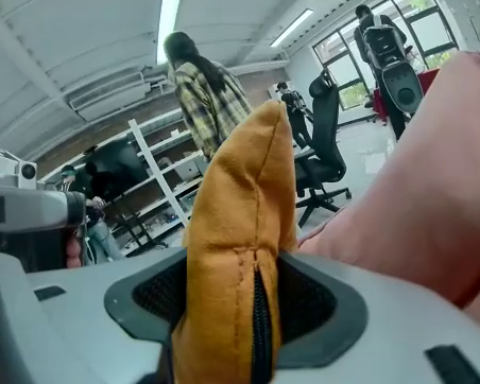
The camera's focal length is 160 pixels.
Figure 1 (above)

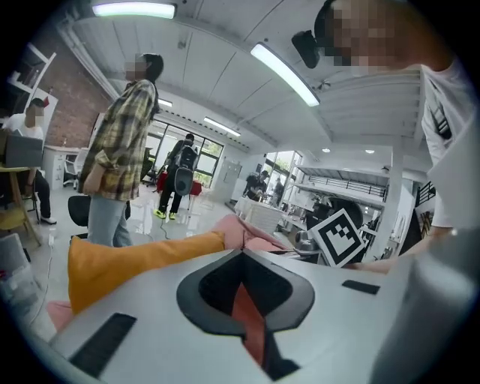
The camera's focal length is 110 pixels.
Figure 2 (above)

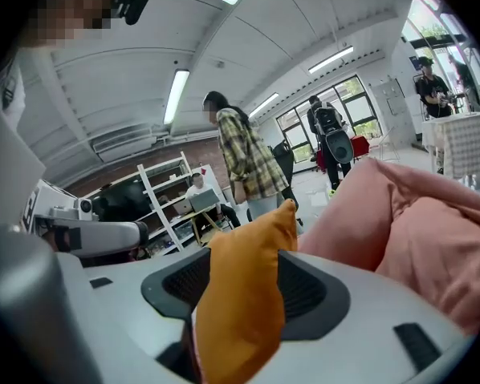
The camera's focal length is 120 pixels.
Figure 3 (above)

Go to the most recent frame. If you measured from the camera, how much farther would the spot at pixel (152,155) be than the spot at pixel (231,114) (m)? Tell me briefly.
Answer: My estimate is 2.17 metres.
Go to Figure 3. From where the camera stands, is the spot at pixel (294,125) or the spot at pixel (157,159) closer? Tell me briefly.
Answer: The spot at pixel (157,159), by the look of it.
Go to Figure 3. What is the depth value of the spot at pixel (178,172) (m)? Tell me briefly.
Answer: 3.18 metres.
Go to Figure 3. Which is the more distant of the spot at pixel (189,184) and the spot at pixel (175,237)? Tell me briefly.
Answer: That's the spot at pixel (189,184).
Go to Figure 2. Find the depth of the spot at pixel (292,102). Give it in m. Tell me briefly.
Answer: I'd estimate 1.80 metres.
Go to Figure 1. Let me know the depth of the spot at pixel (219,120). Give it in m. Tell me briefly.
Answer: That's 0.67 metres.
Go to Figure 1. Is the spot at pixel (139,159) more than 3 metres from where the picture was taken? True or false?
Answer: False.
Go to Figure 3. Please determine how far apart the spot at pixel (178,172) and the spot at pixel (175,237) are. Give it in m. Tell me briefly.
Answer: Looks like 1.77 metres.
